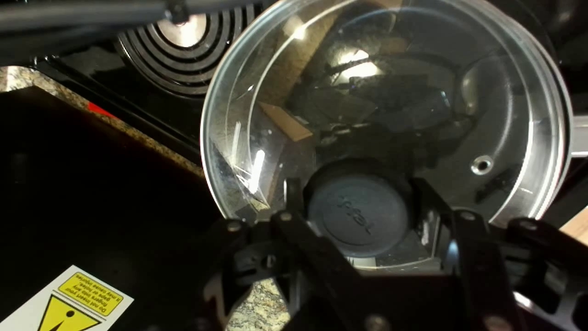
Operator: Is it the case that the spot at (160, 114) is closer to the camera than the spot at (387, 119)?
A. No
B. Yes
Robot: A
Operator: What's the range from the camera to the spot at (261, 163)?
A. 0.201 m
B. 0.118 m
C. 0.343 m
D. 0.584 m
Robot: A
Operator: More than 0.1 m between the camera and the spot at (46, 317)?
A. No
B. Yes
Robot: B
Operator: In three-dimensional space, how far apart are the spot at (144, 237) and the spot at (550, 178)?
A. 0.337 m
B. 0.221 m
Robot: A
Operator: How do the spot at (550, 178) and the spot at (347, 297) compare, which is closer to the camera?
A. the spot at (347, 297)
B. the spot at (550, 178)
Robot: A
